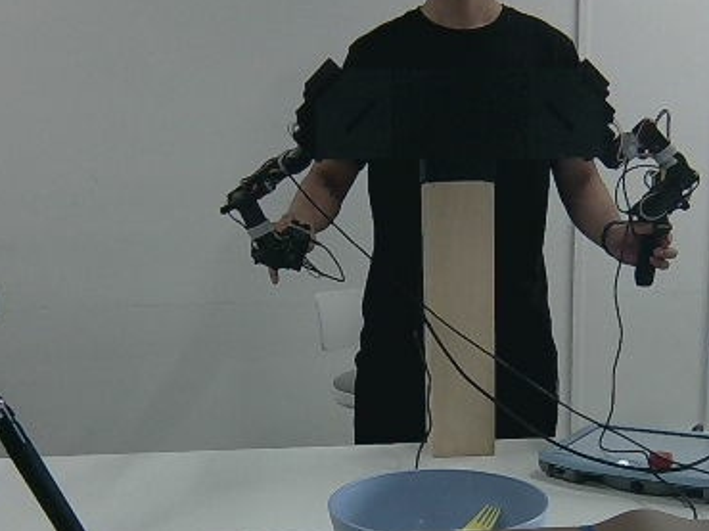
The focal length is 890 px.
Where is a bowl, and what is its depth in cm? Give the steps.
Pixel: (416, 499)
Edge pixels: (328, 505), (544, 495)
Apparent size = √((544 − 328)² + (505 − 495)²) = 216 px
True size ≈ 19.6 cm
Distance from the camera = focal length × true size ÷ apparent size = 890 × 19.6 ÷ 216 = 80.8 cm
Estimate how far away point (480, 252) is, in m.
1.25
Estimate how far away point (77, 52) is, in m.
2.30
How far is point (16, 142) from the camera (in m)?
2.33
